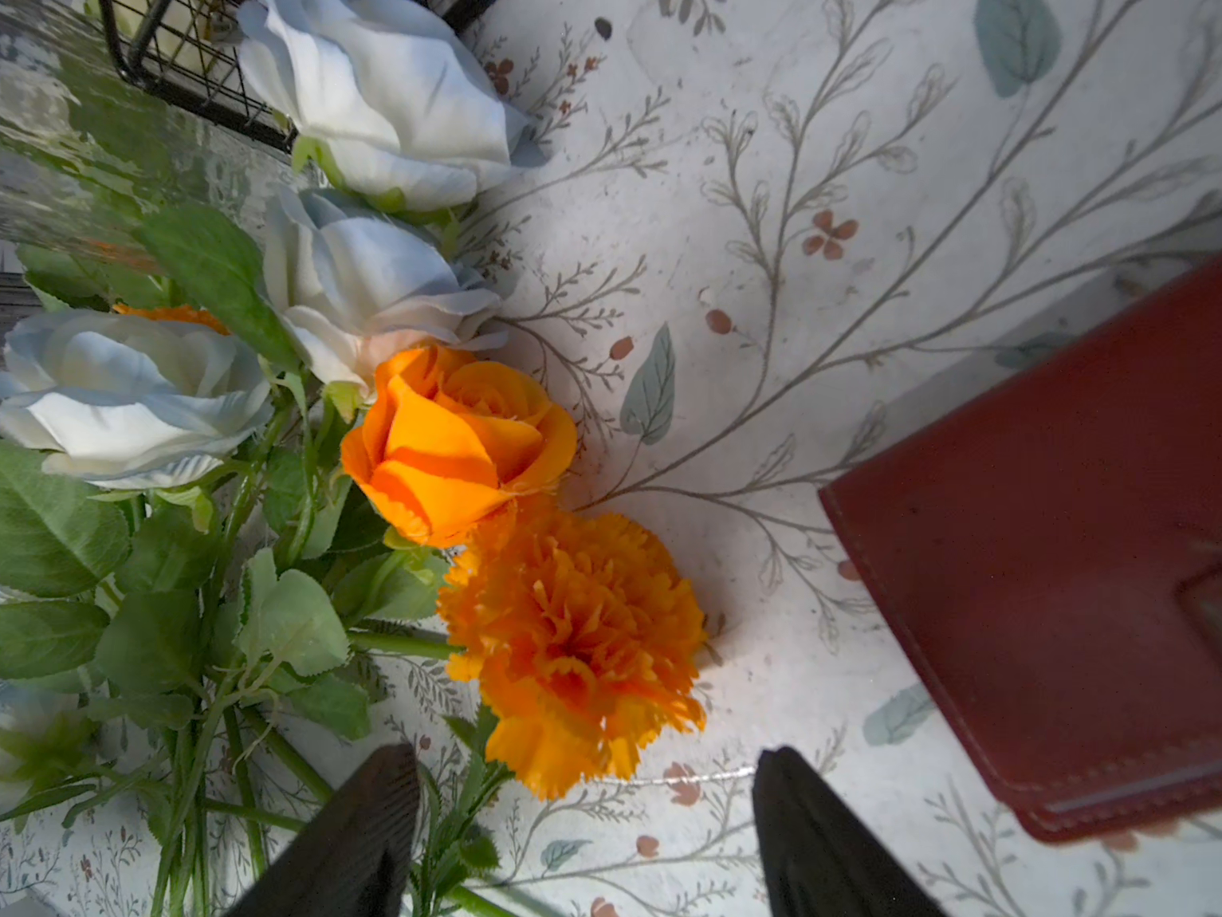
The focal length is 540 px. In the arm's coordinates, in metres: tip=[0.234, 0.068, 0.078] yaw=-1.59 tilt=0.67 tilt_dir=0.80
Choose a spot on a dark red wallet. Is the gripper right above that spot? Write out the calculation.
Dark red wallet: pixel (1132, 538)
Spot straight below the gripper: (668, 698)
Error right in the picture ≈ 0.081 m
Error up in the picture ≈ 0.041 m
Picture right, in the arm's axes = (cos(yaw), sin(yaw)) = (cos(-1.59), sin(-1.59)) = (-0.019, -1.000)
Picture up, in the arm's axes = (-sin(yaw), cos(yaw)) = (1.000, -0.019)
Move = error right × picture right + error up × picture up = 0.081 × (-0.019, -1.000) + 0.041 × (1.000, -0.019) = (0.039, -0.082) m
Goal = tip + move = (0.234, 0.068) + (0.039, -0.082) = (0.273, -0.014) m
Distance to move = √(0.039² + (-0.082)²) = 0.091 m
Lined up (within 0.02 m)? 0.091 ≥ 0.02, so no
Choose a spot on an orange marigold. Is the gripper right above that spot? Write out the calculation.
Orange marigold: pixel (575, 639)
Spot straight below the gripper: (668, 698)
Error right in the picture ≈ -0.021 m
Error up in the picture ≈ 0.012 m
Picture right, in the arm's axes = (cos(yaw), sin(yaw)) = (cos(-1.59), sin(-1.59)) = (-0.019, -1.000)
Picture up, in the arm's axes = (-sin(yaw), cos(yaw)) = (1.000, -0.019)
Move = error right × picture right + error up × picture up = -0.021 × (-0.019, -1.000) + 0.012 × (1.000, -0.019) = (0.012, 0.021) m
Goal = tip + move = (0.234, 0.068) + (0.012, 0.021) = (0.246, 0.089) m
Distance to move = √(0.012² + 0.021²) = 0.024 m
Lined up (within 0.02 m)? 0.024 ≥ 0.02, so no
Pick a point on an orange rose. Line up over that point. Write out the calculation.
Orange rose: pixel (457, 438)
Spot straight below the gripper: (668, 698)
Error right in the picture ≈ -0.054 m
Error up in the picture ≈ 0.056 m
Picture right, in the arm's axes = (cos(yaw), sin(yaw)) = (cos(-1.59), sin(-1.59)) = (-0.019, -1.000)
Picture up, in the arm's axes = (-sin(yaw), cos(yaw)) = (1.000, -0.019)
Move = error right × picture right + error up × picture up = -0.054 × (-0.019, -1.000) + 0.056 × (1.000, -0.019) = (0.057, 0.053) m
Goal = tip + move = (0.234, 0.068) + (0.057, 0.053) = (0.291, 0.121) m
Distance to move = √(0.057² + 0.053²) = 0.078 m
Lined up before moving (within 0.02 m)? 0.078 ≥ 0.02, so no
